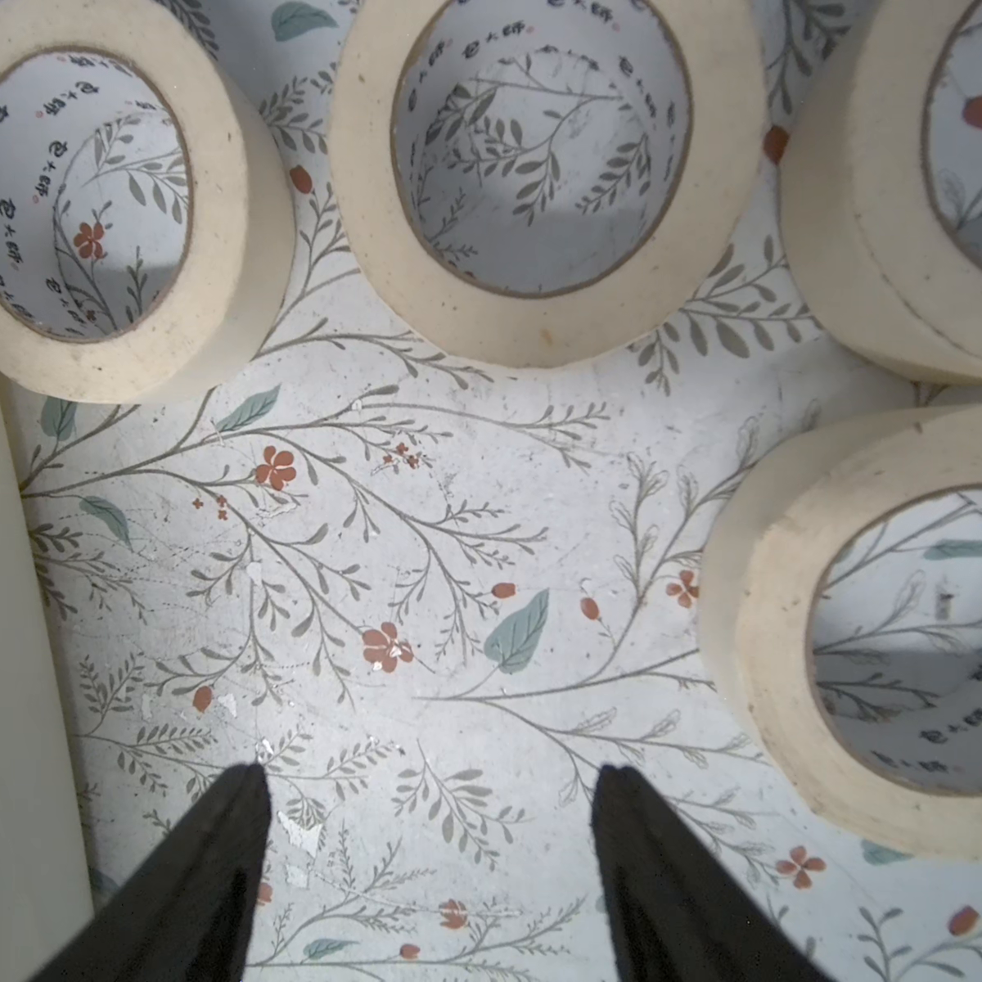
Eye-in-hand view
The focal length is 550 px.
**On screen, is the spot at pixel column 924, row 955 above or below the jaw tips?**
Below

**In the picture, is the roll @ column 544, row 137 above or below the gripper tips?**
Above

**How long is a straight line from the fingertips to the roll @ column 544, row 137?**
About 185 millimeters

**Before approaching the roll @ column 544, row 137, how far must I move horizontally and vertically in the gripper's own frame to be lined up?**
34 millimeters right / 102 millimeters up

